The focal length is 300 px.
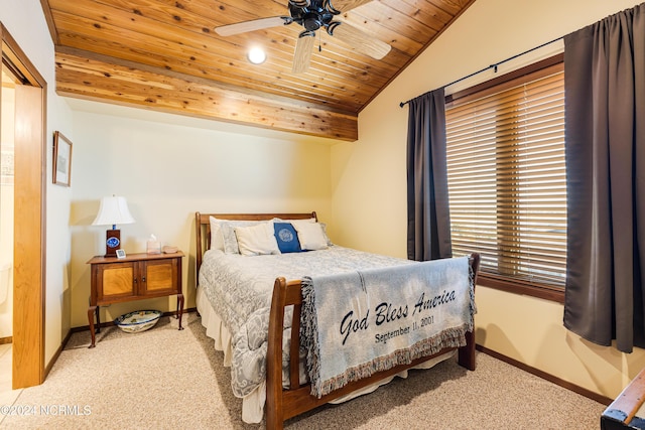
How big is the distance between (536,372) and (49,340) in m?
3.61

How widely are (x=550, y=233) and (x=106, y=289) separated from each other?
12.0ft

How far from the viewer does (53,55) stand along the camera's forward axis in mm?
2389

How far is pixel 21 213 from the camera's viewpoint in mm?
1975

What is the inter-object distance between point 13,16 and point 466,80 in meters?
3.15

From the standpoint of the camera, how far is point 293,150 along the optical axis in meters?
4.26

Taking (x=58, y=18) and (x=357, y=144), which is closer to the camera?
(x=58, y=18)

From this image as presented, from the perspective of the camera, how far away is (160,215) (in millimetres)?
3367

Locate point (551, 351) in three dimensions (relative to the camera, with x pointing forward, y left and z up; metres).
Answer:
(2.11, -1.62, -0.97)

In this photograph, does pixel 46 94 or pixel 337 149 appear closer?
pixel 46 94

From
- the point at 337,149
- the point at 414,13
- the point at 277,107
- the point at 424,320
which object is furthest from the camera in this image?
the point at 337,149

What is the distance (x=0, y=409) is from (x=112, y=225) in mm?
1657

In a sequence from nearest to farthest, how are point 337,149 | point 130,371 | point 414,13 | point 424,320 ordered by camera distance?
point 424,320 < point 130,371 < point 414,13 < point 337,149

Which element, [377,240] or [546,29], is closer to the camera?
[546,29]

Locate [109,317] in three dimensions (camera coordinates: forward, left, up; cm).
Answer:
(311, 222, -107)

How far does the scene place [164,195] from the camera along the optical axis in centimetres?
339

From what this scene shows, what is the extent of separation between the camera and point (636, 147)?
168 centimetres

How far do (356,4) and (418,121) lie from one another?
4.97 ft

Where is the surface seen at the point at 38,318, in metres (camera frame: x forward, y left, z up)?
(2.00, 1.90, -0.70)

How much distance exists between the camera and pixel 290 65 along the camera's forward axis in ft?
9.90

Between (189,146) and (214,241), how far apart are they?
117cm

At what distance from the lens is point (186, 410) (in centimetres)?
179

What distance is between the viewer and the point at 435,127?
2.80 metres
